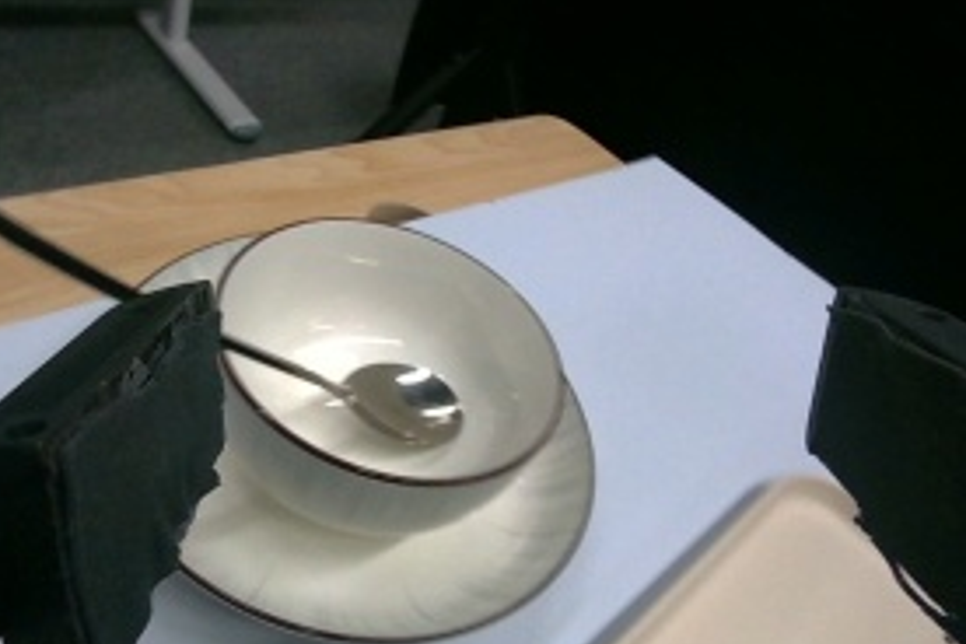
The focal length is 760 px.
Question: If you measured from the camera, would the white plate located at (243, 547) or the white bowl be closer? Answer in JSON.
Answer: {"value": "white plate"}

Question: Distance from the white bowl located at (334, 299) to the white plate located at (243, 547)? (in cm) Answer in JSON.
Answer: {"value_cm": 9.0}

